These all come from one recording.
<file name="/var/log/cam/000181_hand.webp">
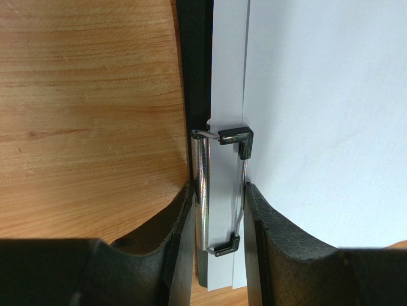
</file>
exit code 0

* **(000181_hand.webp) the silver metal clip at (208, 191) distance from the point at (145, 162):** 0.039 m.
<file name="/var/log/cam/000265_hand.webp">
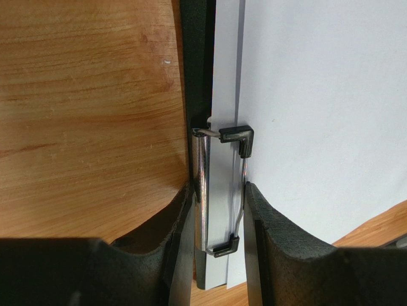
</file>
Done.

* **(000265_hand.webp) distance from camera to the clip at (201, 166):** 0.137 m.
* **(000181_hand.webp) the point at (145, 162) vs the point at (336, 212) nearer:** The point at (145, 162).
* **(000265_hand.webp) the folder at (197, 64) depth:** 0.111 m.
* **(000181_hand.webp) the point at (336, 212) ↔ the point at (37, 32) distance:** 0.227 m.
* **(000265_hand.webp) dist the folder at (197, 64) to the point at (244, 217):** 0.071 m.
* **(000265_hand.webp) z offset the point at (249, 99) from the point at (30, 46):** 0.039 m.
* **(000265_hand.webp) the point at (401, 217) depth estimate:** 0.351 m.
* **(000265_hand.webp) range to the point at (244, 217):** 0.128 m.
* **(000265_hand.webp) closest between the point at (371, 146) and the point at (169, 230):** The point at (169, 230).
